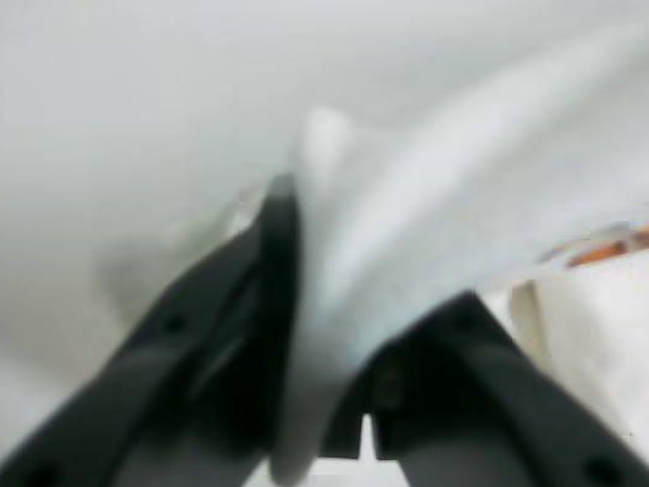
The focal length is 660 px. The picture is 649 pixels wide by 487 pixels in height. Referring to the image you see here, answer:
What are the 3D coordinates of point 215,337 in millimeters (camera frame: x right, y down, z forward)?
(-14, 12, 85)

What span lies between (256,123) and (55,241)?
119 millimetres

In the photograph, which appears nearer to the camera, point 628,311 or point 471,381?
point 471,381

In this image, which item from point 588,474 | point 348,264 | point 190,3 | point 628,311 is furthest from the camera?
point 190,3

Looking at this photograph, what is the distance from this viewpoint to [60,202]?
0.33 meters

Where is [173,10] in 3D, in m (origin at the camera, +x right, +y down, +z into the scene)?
(-0.091, -0.141, 0.405)

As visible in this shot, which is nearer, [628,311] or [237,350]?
[237,350]

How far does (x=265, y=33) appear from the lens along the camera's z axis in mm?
396

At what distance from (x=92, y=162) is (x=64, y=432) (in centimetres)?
29.8

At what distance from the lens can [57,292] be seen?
0.999 ft

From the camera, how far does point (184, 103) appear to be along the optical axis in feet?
1.20

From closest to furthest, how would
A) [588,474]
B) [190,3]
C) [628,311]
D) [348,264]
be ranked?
[588,474] → [348,264] → [628,311] → [190,3]

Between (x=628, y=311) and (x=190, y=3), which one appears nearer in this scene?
(x=628, y=311)

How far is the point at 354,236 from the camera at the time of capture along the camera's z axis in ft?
0.32

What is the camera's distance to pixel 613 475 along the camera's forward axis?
64 mm

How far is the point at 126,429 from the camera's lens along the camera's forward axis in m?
0.07

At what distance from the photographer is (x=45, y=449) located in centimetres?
6.6

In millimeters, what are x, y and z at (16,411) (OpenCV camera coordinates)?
(-128, 70, 274)

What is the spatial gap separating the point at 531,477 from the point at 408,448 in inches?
1.50

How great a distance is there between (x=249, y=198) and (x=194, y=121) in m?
0.06

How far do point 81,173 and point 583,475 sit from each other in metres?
0.32

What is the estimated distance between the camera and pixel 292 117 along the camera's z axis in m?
0.36

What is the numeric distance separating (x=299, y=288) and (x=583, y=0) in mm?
390
